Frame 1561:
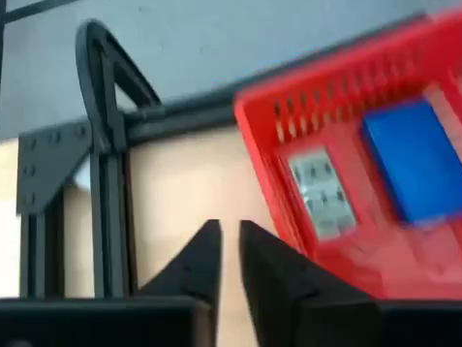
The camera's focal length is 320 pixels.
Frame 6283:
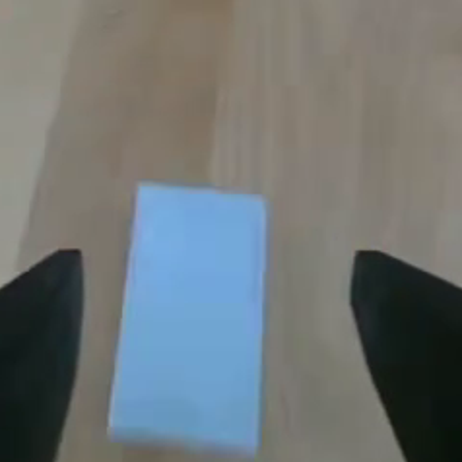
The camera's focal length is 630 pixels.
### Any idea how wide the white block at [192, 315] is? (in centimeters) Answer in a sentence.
It's about 3.3 cm across.

